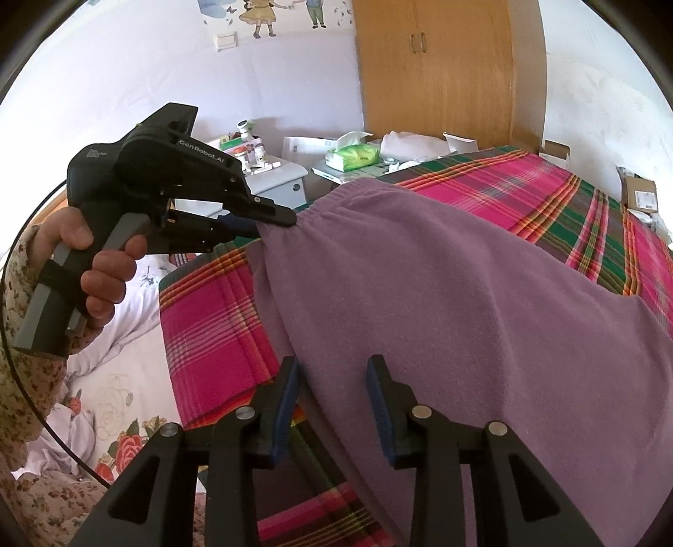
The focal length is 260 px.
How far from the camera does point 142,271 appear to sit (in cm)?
57.3

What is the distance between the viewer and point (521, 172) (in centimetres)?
31.5

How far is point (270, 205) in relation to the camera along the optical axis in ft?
0.609

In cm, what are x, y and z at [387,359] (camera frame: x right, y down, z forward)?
(2.6, 3.1, 12.0)

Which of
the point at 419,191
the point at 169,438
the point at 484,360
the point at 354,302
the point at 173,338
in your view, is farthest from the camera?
the point at 419,191

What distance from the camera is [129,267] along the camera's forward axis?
4.92 inches

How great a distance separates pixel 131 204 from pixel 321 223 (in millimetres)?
140

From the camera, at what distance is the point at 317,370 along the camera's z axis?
0.122 meters

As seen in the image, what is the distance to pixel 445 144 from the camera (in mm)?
590

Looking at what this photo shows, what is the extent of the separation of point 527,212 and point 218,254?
0.339 metres

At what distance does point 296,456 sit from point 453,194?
11.52 inches

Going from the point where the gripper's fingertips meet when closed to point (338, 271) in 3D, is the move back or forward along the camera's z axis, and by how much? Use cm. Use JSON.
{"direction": "forward", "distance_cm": 2.8}

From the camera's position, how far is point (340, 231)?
0.603ft

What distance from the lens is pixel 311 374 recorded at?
12.2cm

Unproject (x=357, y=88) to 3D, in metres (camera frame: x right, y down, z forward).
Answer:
(0.128, -1.095, 1.048)

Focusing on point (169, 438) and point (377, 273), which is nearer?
point (169, 438)

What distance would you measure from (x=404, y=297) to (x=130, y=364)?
70.8 centimetres

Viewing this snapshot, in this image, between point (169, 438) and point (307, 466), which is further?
point (307, 466)

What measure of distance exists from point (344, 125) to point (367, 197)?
126.8 cm

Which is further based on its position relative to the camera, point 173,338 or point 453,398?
point 173,338

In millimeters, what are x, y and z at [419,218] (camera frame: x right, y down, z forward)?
(62, -55, 173)

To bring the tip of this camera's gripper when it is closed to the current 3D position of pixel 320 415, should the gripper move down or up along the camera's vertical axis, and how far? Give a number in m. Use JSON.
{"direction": "down", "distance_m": 0.021}

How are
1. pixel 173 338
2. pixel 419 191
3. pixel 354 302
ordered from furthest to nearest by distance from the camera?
pixel 419 191, pixel 173 338, pixel 354 302

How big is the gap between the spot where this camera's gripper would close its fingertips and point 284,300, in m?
0.050

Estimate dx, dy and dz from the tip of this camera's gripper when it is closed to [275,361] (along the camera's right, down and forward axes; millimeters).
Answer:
(-34, 2, 13)

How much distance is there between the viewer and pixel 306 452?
0.343 feet

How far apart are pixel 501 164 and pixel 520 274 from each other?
0.341 m
